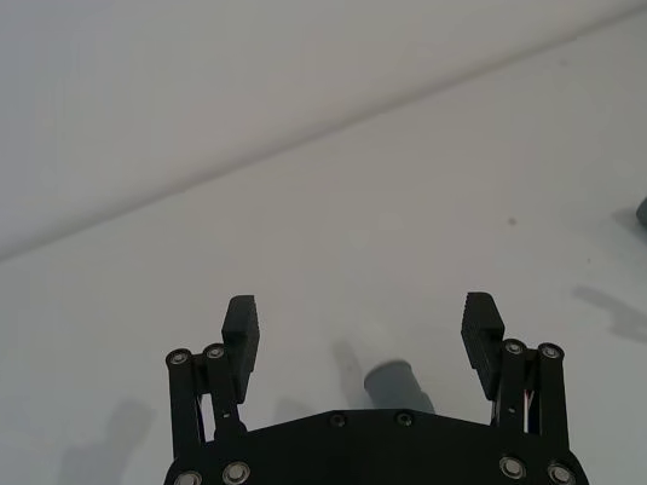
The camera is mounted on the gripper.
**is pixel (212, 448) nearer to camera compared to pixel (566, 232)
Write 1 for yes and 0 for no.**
1

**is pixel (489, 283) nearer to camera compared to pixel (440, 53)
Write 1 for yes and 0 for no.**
1

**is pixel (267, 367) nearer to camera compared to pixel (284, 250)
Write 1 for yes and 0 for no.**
1

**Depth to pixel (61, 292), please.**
0.323m

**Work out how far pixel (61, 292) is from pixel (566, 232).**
0.357m

